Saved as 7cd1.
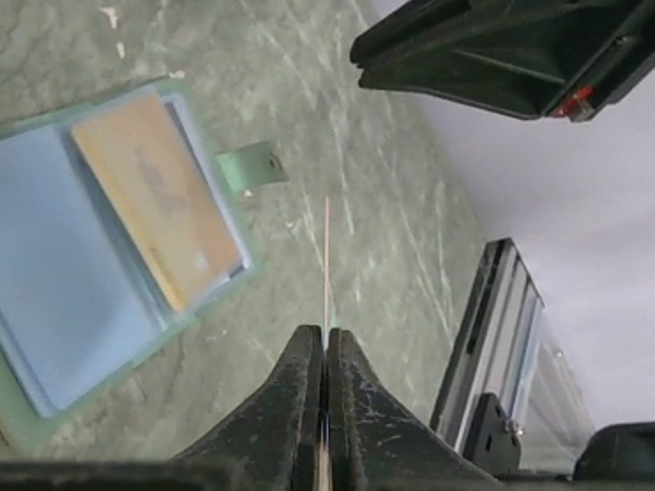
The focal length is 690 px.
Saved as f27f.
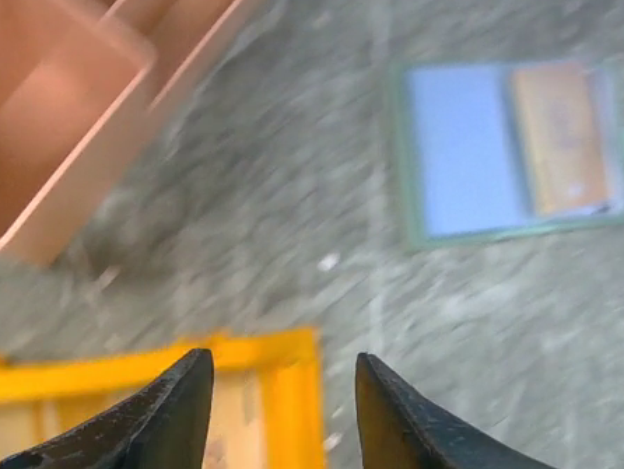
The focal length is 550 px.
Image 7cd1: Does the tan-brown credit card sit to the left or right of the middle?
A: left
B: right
A
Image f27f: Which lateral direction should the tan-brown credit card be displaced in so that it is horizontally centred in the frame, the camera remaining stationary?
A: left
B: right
A
